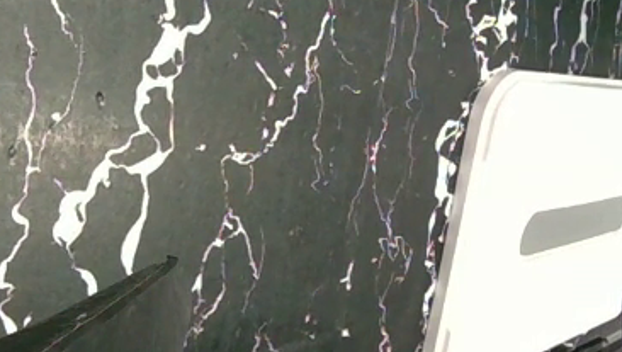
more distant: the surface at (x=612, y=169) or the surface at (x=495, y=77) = surface at (x=612, y=169)
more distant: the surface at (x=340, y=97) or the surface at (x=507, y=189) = surface at (x=507, y=189)
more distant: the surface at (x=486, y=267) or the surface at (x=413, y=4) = surface at (x=486, y=267)
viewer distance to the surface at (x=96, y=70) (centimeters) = 26.8
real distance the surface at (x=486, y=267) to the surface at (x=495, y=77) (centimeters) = 12.1
